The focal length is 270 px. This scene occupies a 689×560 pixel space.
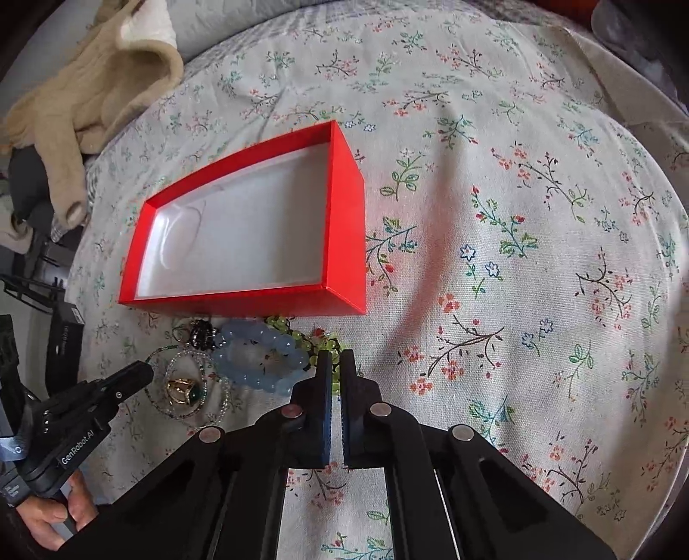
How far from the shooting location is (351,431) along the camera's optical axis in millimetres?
74

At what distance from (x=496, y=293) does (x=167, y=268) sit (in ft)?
0.722

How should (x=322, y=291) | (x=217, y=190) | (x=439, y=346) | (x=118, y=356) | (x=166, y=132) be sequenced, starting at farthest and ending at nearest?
(x=166, y=132), (x=118, y=356), (x=217, y=190), (x=439, y=346), (x=322, y=291)

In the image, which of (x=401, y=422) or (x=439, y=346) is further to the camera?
(x=439, y=346)

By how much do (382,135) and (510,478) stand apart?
213 millimetres

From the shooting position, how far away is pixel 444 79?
0.194 metres

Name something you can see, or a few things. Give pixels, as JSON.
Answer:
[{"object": "green bead strand", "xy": [301, 336]}, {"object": "blue bead bracelet", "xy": [258, 357]}, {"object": "beige garment", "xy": [86, 86]}]

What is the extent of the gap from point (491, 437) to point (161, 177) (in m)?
0.436

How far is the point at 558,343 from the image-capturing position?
107 mm

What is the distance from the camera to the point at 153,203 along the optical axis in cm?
17.9

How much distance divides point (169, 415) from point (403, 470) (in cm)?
21.2

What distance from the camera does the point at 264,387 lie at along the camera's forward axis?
152 millimetres

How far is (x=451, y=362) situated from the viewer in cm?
12.7

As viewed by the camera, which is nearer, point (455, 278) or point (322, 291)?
point (322, 291)

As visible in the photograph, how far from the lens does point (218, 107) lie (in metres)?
0.294

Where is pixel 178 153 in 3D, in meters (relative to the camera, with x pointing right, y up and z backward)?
(-0.235, 0.205, -0.302)

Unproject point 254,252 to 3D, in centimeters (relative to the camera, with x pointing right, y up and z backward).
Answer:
(-4.5, 2.1, -13.8)

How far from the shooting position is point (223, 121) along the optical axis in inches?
11.52
